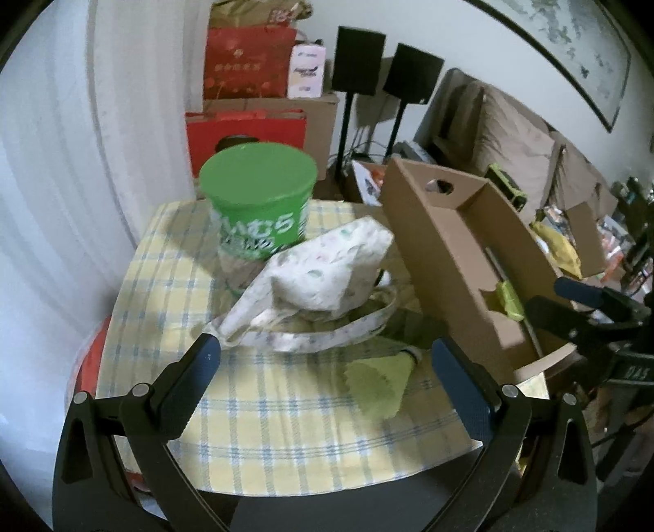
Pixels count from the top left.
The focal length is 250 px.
From the lens, point column 347, row 386 is about 223 mm away.
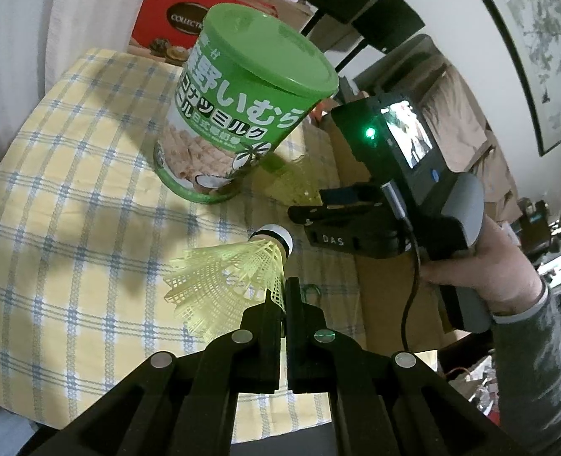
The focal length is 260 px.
From the lens, point column 396, row 228 is about 156 mm away.
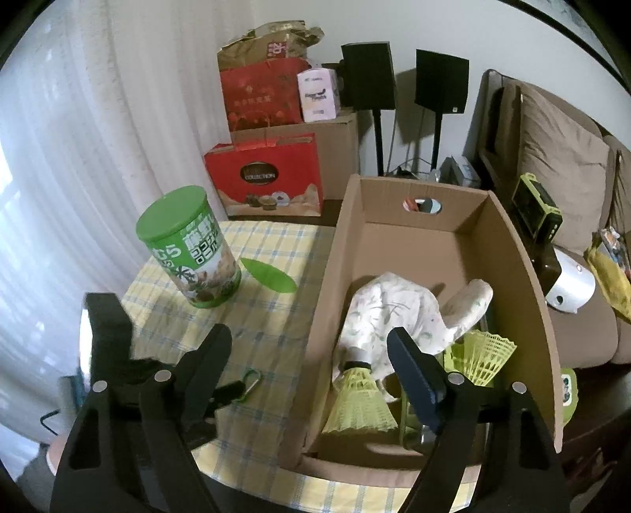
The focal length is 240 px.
From the lens, point column 368, row 349 is about 195 mm away.
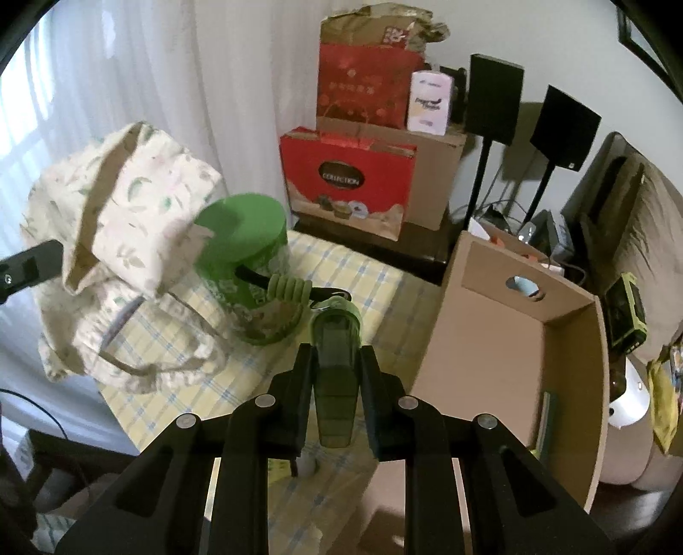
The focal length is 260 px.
From the lens, point column 227, row 365 is about 268 mm away.
